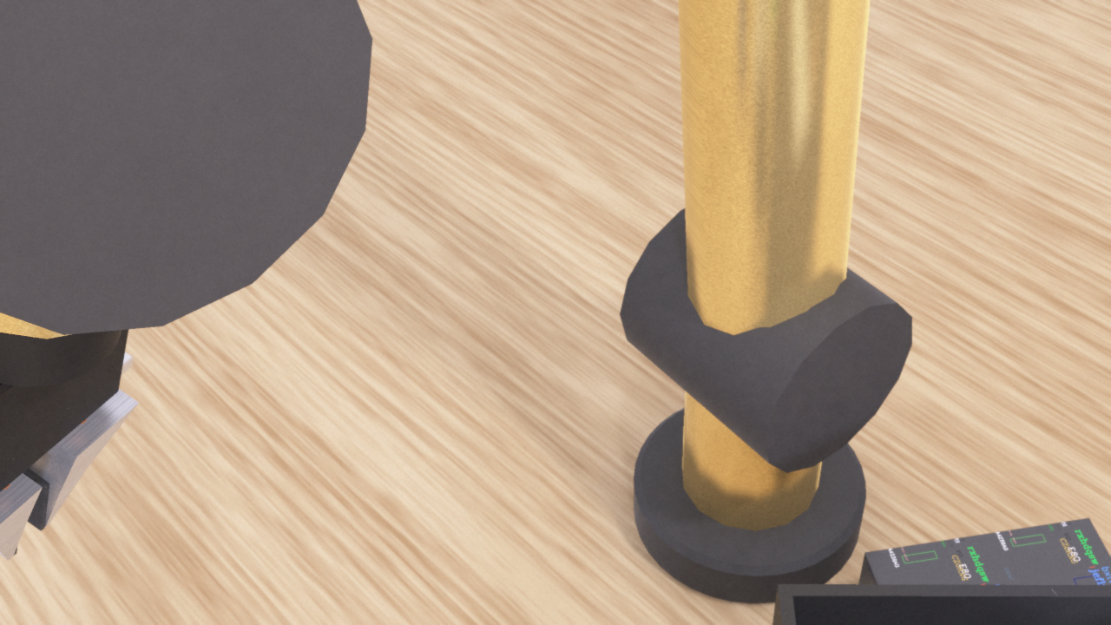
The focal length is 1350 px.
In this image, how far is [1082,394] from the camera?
0.885m

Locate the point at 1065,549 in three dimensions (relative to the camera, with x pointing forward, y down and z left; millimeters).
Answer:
(717, 126, -270)

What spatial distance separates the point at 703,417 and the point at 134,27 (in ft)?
1.654

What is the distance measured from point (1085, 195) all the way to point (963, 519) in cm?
34.1

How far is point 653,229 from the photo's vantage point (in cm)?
102.1

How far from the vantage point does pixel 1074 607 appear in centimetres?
58.1

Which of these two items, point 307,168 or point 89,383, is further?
point 89,383

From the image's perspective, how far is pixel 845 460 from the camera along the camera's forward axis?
0.807 meters

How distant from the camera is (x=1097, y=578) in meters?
0.703

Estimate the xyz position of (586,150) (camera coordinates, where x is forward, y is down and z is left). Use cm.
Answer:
(109.5, -13.1, -2.5)

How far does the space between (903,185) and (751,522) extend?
0.388m

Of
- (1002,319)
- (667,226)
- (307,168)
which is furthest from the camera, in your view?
(1002,319)

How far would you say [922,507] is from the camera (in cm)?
82.4

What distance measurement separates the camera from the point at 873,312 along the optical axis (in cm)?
65.9

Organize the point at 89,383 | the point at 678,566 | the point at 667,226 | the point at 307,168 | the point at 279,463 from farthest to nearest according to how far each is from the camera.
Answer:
the point at 279,463
the point at 678,566
the point at 667,226
the point at 89,383
the point at 307,168

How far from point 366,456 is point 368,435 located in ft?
0.058

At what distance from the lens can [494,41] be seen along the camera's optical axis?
1.217 m

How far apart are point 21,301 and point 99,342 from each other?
96mm

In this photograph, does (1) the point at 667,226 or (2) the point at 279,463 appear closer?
(1) the point at 667,226

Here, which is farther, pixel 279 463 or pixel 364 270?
pixel 364 270

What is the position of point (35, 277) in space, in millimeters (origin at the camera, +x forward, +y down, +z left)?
(284, -7, 109)

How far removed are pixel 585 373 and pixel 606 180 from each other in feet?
0.688

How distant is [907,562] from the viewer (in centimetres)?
71.5
